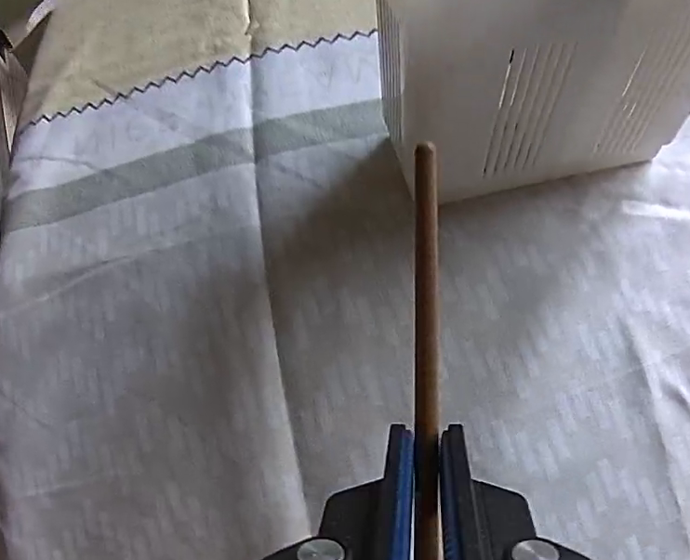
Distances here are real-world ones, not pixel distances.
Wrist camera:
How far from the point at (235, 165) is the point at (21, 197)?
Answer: 12.4 cm
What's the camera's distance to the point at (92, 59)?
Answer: 31.6 cm
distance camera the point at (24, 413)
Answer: 22.8 cm
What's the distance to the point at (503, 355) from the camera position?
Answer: 22.1 cm
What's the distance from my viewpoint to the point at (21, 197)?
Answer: 27.4 cm
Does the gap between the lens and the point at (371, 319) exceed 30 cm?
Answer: no
